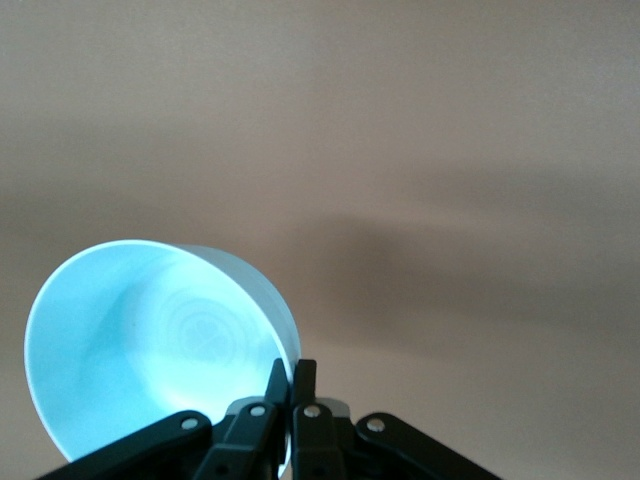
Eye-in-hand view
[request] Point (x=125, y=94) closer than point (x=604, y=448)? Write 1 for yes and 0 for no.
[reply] 1
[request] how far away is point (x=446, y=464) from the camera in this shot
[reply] 3.7 inches.
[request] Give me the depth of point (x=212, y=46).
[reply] 11.8 inches.
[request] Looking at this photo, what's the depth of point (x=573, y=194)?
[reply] 11.8 inches.
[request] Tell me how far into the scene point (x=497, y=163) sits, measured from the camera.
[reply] 11.8 inches.
